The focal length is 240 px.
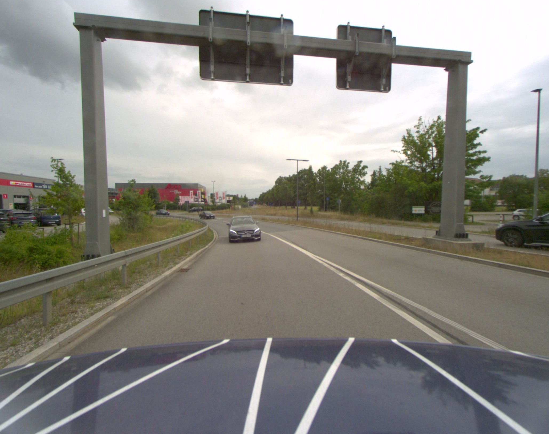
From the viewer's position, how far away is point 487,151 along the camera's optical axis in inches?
778

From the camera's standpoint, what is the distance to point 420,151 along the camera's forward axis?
895 inches

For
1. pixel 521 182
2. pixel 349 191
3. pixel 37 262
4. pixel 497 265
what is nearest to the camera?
pixel 497 265

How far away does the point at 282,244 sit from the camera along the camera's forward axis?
12903 mm

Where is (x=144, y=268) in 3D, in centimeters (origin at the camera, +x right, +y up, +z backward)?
(-424, -169, -783)

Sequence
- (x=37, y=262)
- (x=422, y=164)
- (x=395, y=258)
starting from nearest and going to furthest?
(x=395, y=258), (x=37, y=262), (x=422, y=164)

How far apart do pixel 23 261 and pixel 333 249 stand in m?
16.4

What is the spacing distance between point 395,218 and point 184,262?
23.4 metres

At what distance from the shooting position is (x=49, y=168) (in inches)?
637

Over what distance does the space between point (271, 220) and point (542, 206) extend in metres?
29.0

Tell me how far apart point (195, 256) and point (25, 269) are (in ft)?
33.8

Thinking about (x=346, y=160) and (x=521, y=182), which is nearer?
(x=346, y=160)

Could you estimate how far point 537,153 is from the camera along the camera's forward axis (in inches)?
568

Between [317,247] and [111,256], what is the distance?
25.9ft

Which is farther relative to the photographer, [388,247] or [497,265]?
[388,247]

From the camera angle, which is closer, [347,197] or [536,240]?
[536,240]

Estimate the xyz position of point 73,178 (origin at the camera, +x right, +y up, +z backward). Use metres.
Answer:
(-13.91, 2.65, -16.50)

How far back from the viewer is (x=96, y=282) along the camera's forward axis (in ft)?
14.5

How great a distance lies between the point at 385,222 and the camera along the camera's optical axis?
2203 centimetres

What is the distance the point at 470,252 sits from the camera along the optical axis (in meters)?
7.82

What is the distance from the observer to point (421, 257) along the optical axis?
26.2 feet

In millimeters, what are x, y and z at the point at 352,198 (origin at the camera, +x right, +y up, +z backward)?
(11740, 2709, -36605)

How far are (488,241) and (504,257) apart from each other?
5.57 m
